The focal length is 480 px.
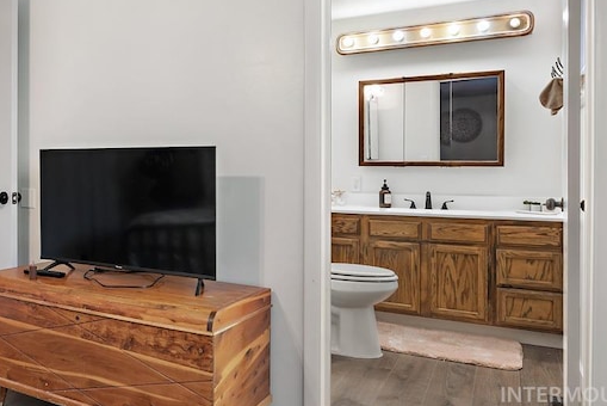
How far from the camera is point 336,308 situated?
3.06m

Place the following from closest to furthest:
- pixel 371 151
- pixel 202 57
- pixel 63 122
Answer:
pixel 202 57 < pixel 63 122 < pixel 371 151

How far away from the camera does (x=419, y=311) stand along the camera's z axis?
3497 millimetres

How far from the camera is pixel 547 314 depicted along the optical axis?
3.14 m

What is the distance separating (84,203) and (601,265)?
2.10m

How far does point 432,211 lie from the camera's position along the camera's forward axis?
11.7 ft

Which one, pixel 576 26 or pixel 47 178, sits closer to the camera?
pixel 576 26

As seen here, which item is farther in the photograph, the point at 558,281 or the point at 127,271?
the point at 558,281

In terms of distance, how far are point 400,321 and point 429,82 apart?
1.90m

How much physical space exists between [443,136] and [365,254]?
1.14 m

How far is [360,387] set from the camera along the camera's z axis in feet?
8.33

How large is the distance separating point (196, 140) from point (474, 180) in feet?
7.86

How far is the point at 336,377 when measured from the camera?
2661mm

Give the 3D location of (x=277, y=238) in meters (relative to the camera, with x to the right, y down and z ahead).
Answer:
(-0.11, 0.15, 2.10)

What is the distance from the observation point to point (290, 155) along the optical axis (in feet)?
6.79

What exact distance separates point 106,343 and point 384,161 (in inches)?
110

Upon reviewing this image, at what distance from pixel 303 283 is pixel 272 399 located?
543 mm

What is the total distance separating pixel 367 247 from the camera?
3658mm

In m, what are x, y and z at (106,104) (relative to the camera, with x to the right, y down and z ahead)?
(-1.03, -0.51, 2.55)

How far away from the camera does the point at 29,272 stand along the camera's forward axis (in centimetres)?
229

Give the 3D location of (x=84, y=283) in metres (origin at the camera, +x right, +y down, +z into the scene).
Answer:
(-0.96, 0.35, 2.10)

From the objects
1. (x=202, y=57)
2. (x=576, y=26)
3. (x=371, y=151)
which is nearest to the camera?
(x=576, y=26)

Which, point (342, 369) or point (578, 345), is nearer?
point (578, 345)
